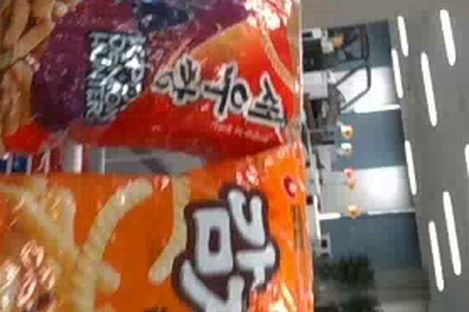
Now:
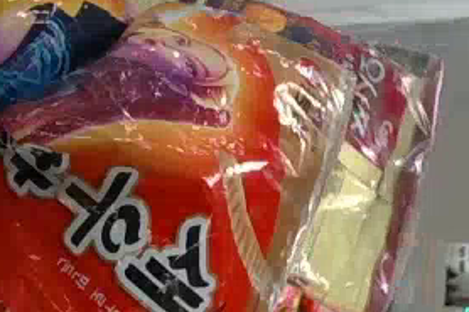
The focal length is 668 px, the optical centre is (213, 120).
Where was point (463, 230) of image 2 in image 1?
hidden
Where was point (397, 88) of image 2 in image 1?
out of view
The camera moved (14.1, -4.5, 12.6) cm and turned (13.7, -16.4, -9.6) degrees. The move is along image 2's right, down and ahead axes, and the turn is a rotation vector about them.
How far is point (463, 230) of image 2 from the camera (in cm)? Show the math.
Match in image 1: hidden, so can't triangulate
Depth by eye ≈ 204.5 cm
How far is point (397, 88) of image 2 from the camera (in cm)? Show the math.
Match in image 1: out of view, so can't triangulate
Depth by eye ≈ 35.3 cm
